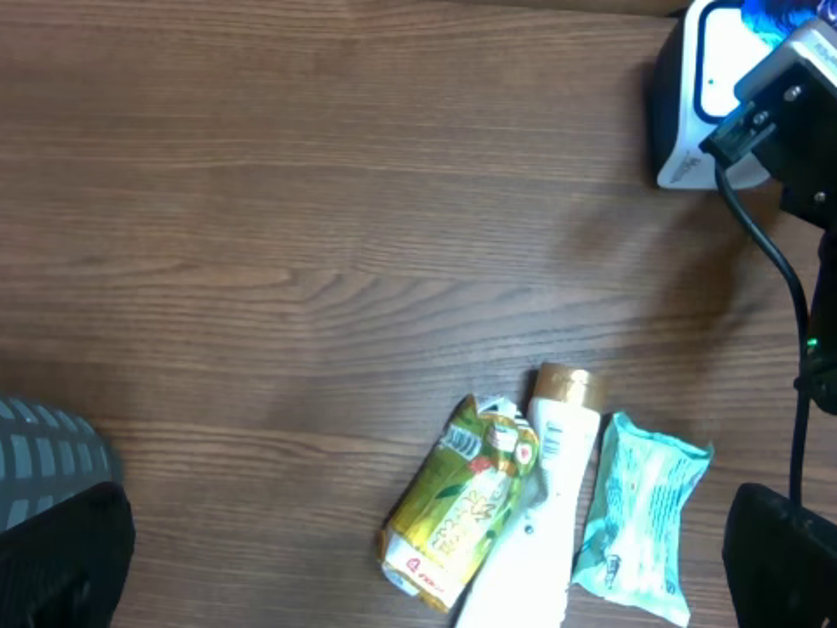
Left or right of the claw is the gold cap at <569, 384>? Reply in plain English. In the photo, the gold cap at <569, 384> is found to the right of the gripper.
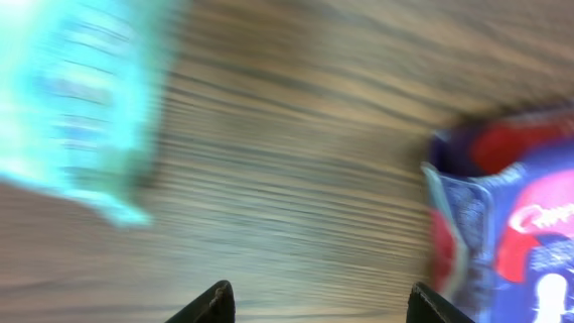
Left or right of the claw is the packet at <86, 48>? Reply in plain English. In the photo, the packet at <86, 48> is found to the left of the gripper.
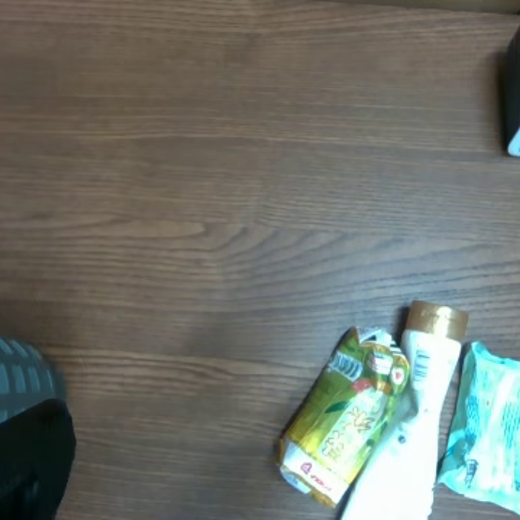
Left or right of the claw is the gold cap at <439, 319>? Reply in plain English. In the photo, the gold cap at <439, 319> is found to the right of the gripper.
